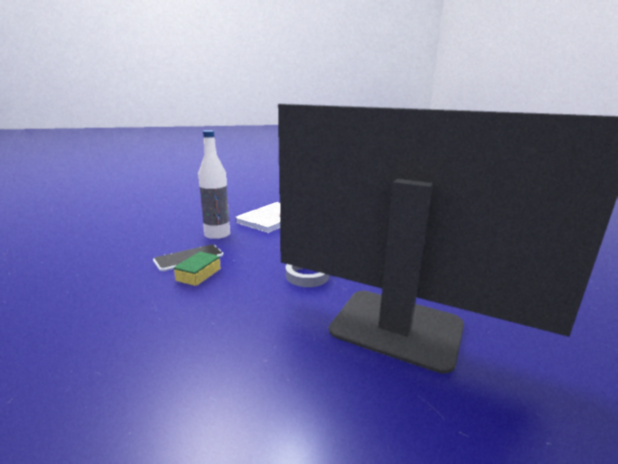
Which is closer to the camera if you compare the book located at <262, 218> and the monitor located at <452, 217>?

the monitor

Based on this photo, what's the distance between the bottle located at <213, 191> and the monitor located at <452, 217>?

about 668 mm

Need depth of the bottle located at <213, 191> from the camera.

about 1004 mm

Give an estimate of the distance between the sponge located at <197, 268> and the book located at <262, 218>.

about 388 mm

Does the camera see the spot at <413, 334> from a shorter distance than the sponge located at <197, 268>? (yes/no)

yes

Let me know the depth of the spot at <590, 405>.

about 511 mm

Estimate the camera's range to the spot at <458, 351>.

about 599 mm

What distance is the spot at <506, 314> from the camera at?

about 565 mm

